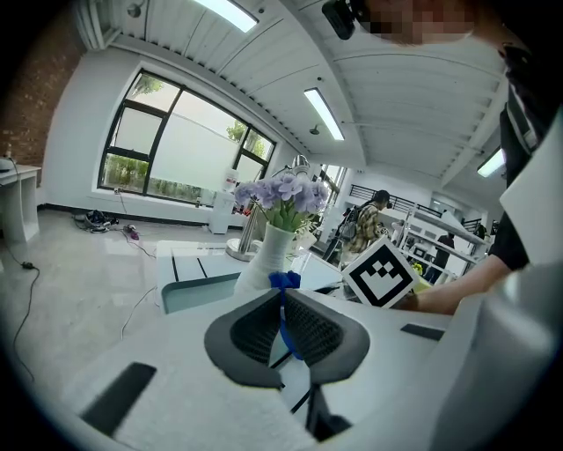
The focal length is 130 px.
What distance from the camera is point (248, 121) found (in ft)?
8.684

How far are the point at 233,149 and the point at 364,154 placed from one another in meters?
3.066

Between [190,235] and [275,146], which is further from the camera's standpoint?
[275,146]

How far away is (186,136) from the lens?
199.0 centimetres

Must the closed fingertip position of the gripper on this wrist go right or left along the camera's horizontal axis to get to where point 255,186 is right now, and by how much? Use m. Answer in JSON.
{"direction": "left", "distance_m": 0.053}

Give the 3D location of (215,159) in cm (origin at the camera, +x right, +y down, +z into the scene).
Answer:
(-145.6, -141.1, 260.4)

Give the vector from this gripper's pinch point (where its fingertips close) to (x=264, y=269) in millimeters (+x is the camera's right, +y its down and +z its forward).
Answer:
(-40, 32, 126)

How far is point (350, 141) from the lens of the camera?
8.551 feet

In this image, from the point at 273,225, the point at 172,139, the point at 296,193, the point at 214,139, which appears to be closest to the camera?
the point at 296,193

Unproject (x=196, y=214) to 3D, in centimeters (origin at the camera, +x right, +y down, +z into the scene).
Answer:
(-174.4, -18.8, 245.1)

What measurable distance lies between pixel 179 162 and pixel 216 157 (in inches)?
31.30

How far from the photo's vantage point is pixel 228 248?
49.6 centimetres

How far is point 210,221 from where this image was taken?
8.549 feet

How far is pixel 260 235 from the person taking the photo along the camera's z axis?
282.5cm

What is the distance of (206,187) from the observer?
267.5 centimetres

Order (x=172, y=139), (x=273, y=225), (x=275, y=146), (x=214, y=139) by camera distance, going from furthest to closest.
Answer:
(x=275, y=146), (x=214, y=139), (x=172, y=139), (x=273, y=225)

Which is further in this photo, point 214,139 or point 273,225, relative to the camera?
point 214,139

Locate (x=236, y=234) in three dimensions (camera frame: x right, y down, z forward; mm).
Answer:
(-1041, 253, 2933)

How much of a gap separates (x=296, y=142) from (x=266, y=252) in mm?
4144

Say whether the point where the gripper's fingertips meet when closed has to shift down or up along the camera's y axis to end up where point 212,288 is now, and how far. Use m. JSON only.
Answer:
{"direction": "down", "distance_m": 0.110}

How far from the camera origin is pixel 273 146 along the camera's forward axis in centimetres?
348.6

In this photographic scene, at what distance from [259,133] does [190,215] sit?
2.615m

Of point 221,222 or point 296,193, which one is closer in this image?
point 296,193

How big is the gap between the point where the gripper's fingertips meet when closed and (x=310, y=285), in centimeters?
42.4

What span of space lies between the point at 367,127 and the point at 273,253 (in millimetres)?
2981

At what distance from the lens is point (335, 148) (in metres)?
3.231

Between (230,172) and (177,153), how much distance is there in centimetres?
114.0
